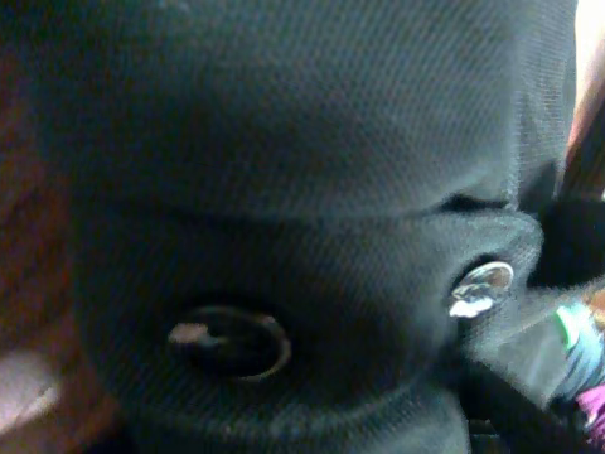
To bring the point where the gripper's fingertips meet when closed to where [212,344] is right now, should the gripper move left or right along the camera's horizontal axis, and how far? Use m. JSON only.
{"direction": "left", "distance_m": 0.022}

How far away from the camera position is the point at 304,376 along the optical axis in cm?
6.7

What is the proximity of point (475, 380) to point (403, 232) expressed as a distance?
34 millimetres

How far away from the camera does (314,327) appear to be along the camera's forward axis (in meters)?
0.06

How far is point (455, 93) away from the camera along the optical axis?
59 mm

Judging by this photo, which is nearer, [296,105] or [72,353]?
[296,105]

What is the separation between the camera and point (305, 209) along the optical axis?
0.06m

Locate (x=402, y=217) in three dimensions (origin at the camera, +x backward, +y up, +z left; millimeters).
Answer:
(-61, 1, -15)

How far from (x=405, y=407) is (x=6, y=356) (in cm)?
7.0

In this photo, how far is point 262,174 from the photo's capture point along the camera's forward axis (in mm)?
54

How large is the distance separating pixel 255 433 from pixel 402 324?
0.03 metres

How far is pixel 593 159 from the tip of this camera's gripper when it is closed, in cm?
27.6

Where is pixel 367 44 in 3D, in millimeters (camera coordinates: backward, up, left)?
(-52, 24, -8)

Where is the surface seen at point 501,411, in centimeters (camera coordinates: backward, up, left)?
(-6.2, -2.9, -3.1)

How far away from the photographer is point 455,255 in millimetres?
67

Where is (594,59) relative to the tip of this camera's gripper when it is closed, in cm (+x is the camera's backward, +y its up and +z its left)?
(-15.0, 14.2, -18.0)

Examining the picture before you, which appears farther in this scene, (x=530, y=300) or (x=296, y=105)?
(x=530, y=300)

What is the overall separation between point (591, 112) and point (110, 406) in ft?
1.09

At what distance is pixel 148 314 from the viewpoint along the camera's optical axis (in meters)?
0.06

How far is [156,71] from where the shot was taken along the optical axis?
0.164ft

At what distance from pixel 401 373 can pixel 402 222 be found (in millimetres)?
27

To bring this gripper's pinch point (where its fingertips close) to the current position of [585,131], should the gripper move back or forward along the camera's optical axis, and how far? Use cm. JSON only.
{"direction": "forward", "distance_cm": 18.1}

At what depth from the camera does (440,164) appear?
6.1 centimetres

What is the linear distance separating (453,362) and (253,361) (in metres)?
0.04
